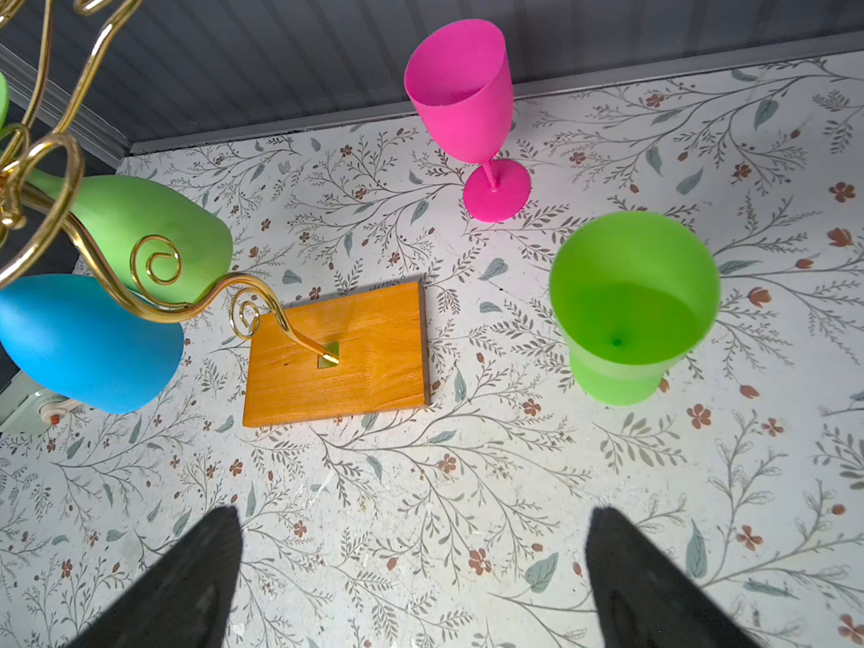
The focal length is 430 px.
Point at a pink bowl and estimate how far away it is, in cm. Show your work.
Position in the image: (456, 78)
Opposite edges: (412, 102), (512, 84)
Apparent size = √((512 − 412)² + (102 − 84)²) = 102 px
Physical size ≈ 8.2 cm
Distance from the camera = focal length × physical size / apparent size = 430 × 8.2 / 102 = 34.6 cm
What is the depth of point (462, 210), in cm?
48.0
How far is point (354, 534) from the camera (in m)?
0.399
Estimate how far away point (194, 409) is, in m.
0.521
